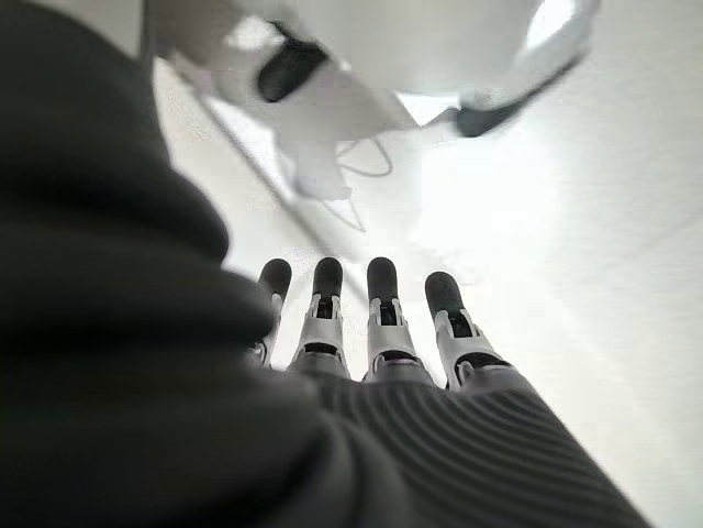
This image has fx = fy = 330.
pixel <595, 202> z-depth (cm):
46.8
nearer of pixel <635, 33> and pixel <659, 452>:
pixel <635, 33>
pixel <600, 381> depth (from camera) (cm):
51.4
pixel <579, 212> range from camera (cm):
47.4
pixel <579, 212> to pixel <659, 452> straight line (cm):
43.0
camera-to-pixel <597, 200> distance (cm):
46.7
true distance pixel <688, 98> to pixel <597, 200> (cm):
16.9
